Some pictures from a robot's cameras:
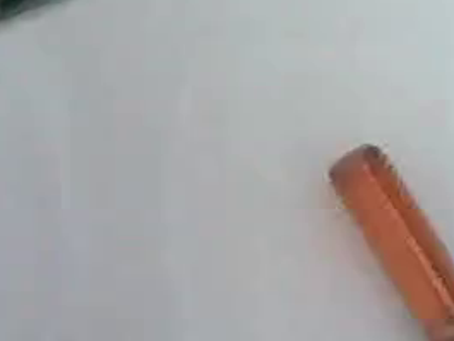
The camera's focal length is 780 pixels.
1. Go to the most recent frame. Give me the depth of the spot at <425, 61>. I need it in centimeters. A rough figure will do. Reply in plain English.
I'd estimate 23 cm.
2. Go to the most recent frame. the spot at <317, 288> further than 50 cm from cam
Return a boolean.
False
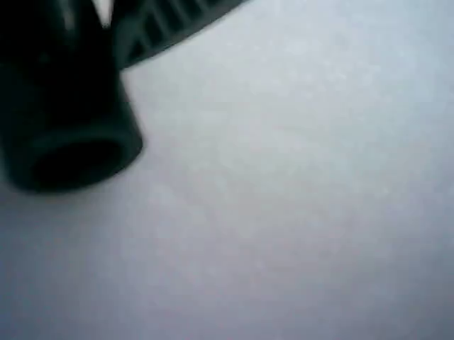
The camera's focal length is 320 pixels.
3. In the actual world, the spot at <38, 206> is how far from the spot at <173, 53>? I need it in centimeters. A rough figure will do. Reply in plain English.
Roughly 9 cm.
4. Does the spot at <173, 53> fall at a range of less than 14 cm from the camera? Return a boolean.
True
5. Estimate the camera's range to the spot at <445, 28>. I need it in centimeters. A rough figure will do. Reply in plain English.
Looks like 10 cm.
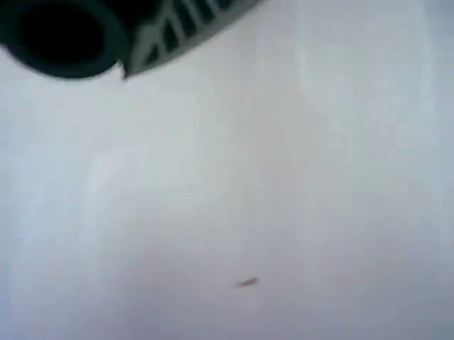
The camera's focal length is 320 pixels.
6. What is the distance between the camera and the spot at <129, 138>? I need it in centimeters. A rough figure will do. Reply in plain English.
That's 23 cm.
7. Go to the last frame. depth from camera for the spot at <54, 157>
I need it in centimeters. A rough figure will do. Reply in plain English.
It's roughly 24 cm from the lens.
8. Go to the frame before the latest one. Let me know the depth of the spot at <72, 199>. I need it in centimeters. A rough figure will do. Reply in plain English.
Looks like 14 cm.
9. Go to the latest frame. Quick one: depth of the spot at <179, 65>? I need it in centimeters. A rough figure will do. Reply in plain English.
22 cm from the camera.
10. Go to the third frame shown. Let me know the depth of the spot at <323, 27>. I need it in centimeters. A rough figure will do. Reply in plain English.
The spot at <323, 27> sits about 20 cm away.
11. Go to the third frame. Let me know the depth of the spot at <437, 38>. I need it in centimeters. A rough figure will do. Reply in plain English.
It's roughly 19 cm from the lens.
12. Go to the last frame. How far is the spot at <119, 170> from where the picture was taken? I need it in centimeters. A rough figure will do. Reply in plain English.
Estimated at 24 cm.
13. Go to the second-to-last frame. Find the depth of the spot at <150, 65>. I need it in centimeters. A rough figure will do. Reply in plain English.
I'd estimate 11 cm.
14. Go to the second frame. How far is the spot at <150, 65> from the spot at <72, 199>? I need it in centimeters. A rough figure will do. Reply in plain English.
It comes to 7 cm.
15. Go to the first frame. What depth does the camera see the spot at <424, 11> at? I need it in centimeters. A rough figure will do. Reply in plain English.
23 cm or so.
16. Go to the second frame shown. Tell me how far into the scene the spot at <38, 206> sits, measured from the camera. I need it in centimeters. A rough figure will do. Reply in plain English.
Looks like 14 cm.
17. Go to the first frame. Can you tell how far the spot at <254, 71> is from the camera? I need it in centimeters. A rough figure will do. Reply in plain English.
The camera is 24 cm from the spot at <254, 71>.
